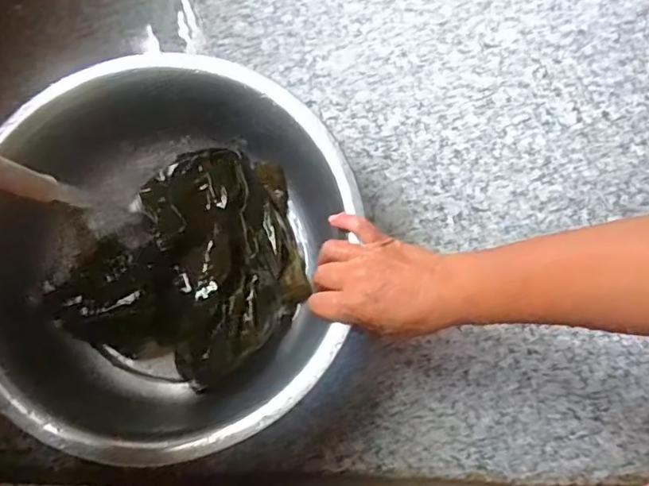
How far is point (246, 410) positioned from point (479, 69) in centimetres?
44.2

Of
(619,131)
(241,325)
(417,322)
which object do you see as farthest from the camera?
(619,131)

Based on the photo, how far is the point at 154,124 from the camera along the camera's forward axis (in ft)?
1.852

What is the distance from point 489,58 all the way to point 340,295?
365mm

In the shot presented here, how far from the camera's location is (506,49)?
64.3cm

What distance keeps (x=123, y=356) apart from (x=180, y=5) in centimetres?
40.5

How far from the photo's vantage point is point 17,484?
476 millimetres

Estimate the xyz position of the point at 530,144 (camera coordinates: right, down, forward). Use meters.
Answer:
(0.224, -0.107, 0.614)

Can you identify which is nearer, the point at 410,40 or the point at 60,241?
the point at 60,241

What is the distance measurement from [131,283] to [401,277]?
28.4 centimetres

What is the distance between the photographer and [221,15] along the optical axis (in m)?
0.655

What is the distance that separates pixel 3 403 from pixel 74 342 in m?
0.103

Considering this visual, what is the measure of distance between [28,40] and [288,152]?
0.330 metres

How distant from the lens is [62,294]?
1.763 ft

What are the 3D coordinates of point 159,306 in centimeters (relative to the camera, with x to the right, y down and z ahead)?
(-14.9, 5.7, 50.8)

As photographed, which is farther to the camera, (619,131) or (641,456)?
(619,131)

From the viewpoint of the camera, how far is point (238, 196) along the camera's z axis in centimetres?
54.4

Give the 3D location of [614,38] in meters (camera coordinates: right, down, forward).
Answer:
(0.332, -0.234, 0.646)

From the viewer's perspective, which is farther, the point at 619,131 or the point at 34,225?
the point at 619,131

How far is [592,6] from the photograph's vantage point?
661mm

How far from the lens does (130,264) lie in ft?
1.834

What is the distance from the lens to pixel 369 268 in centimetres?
43.7

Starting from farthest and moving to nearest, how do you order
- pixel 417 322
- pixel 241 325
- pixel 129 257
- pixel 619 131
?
pixel 619 131, pixel 129 257, pixel 241 325, pixel 417 322
